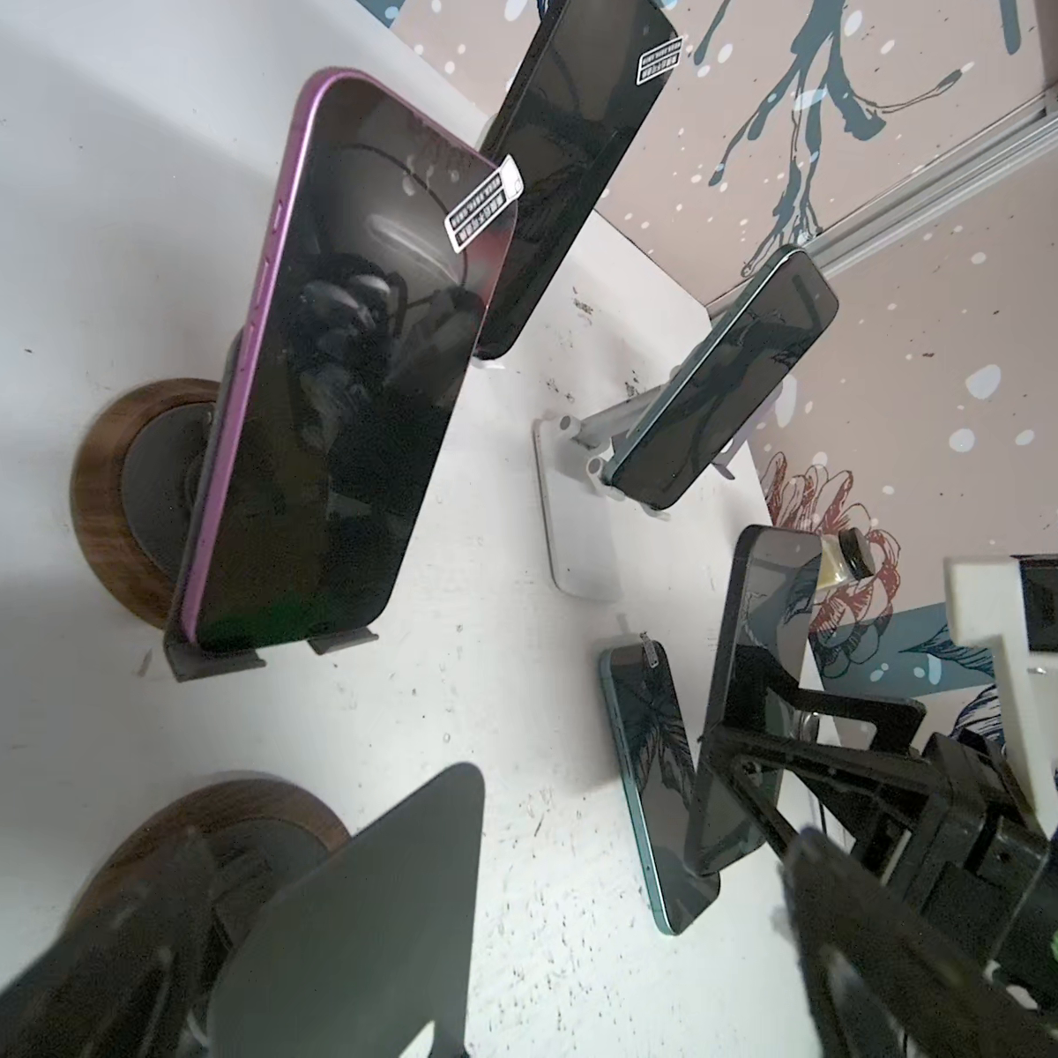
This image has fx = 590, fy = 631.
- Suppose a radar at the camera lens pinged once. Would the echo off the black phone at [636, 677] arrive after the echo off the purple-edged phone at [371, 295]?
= yes
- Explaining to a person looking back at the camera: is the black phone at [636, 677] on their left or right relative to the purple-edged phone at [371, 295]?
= left
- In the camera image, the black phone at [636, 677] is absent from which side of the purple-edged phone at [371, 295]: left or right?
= left
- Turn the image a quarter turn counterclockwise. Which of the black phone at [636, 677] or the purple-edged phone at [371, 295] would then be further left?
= the purple-edged phone
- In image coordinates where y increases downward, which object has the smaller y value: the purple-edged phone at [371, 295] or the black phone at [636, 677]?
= the purple-edged phone
